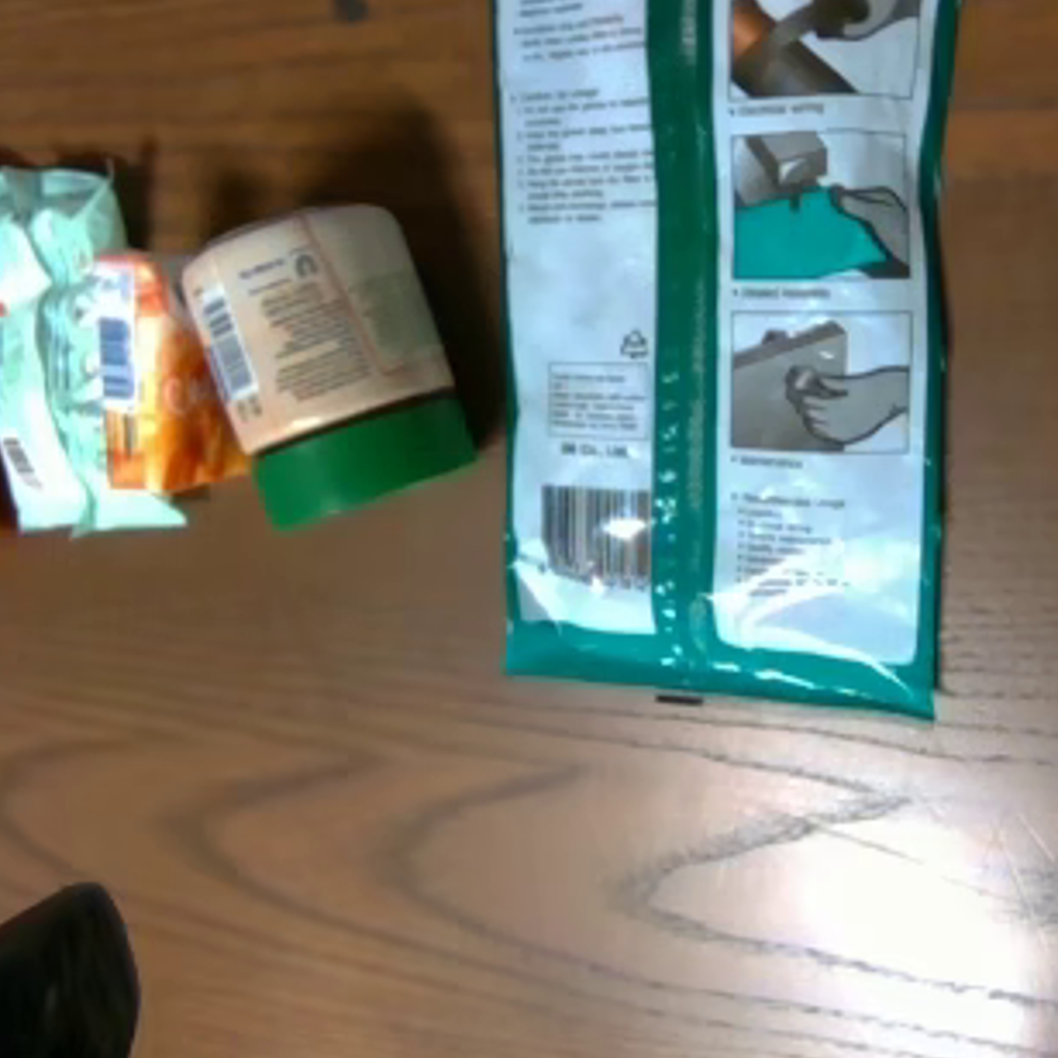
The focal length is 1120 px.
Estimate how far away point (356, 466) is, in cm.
31.4
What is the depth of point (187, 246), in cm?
39.0
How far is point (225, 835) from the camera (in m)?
0.45
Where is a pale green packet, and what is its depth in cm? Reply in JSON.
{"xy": [39, 218], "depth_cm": 37.8}
